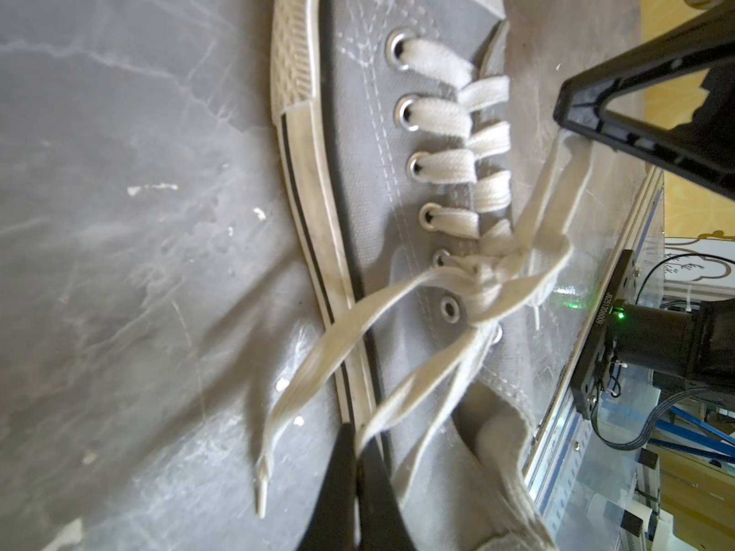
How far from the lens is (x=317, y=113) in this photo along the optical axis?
0.284 ft

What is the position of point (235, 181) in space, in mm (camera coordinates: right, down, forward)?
(-43, -28, 96)

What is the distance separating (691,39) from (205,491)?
0.22 metres

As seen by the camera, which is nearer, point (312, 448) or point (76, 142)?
point (76, 142)

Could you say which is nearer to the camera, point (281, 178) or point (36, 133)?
point (36, 133)

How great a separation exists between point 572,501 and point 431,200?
0.44 meters

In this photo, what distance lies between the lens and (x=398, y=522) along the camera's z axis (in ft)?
0.21

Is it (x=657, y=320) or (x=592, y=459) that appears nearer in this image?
(x=657, y=320)

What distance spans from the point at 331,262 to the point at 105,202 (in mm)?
63

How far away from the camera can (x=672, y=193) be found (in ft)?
1.76

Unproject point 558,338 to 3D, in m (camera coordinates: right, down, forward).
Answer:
(0.179, 0.055, 0.304)

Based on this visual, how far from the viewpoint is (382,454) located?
0.387 ft

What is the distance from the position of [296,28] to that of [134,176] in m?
0.06

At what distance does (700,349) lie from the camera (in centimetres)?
31.5

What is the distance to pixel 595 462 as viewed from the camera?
0.42 m

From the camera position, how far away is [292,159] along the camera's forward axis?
94 mm

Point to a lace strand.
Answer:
(413,381)

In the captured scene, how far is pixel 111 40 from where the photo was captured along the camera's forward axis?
7.2cm
